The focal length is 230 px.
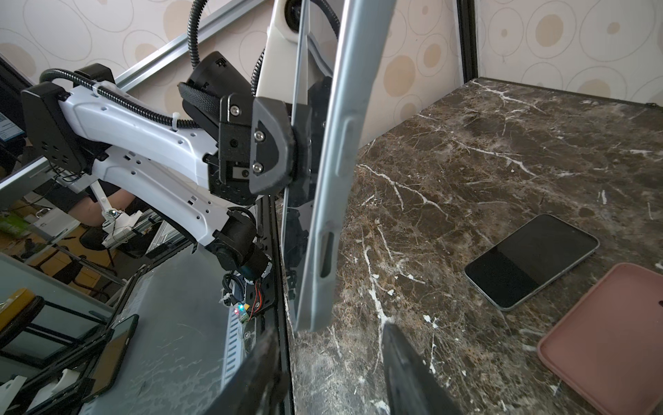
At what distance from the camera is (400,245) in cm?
41.9

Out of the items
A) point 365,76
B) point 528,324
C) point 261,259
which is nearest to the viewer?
point 365,76

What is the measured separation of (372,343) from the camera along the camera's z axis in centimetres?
33.1

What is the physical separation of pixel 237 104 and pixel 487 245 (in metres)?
0.376

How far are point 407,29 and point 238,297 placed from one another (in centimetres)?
77.1

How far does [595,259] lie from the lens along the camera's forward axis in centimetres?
28.3

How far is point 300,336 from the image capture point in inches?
15.17

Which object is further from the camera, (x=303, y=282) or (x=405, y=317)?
(x=405, y=317)

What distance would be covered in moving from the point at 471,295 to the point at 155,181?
19.29 inches

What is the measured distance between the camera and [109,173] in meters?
0.329

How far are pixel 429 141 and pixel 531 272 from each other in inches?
14.54

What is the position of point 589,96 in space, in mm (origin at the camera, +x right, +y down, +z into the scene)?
(522, -206, 468)

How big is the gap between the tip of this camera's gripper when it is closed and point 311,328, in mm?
25

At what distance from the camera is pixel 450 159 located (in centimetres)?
50.9

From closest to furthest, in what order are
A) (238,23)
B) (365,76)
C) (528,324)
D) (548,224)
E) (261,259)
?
(365,76) < (528,324) < (548,224) < (261,259) < (238,23)

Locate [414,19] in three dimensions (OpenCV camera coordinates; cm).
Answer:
(22.8, -47.6, 63.5)

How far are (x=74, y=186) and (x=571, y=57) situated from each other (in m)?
0.915

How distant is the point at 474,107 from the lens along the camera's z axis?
0.595 metres

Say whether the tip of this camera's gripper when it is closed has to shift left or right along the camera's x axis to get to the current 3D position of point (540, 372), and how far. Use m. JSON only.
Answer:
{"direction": "right", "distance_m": 0.218}

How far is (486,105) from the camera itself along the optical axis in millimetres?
580

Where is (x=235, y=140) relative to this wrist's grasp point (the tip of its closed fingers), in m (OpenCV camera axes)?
(-0.074, -0.098, 0.088)

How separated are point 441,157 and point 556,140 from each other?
19.2 cm

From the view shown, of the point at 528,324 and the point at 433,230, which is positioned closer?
the point at 528,324

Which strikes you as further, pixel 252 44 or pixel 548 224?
pixel 252 44

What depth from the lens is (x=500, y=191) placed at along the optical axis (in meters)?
0.403

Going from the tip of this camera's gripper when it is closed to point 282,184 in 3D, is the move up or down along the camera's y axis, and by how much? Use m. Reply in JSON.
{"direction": "up", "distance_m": 0.062}

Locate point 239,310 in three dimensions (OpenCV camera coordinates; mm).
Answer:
(-178, 192, 452)
